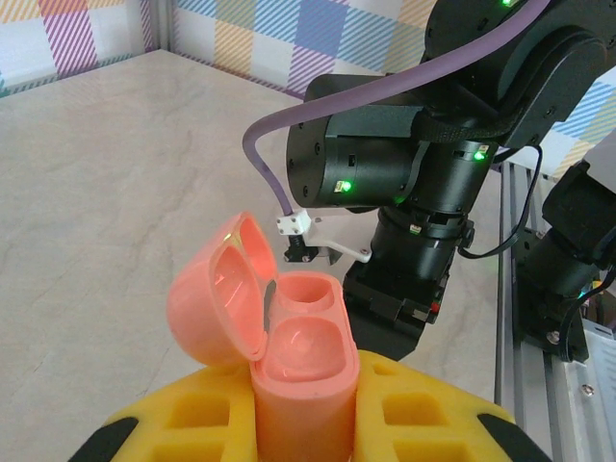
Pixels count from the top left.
From the lens, the salmon-orange charging case at (298, 356) is about 7.9 cm away.
The nearer to the camera, of pixel (175, 189) and pixel (397, 148), is pixel (397, 148).
Of the two, pixel (519, 373) and pixel (561, 103), the one nearest the camera is pixel (561, 103).
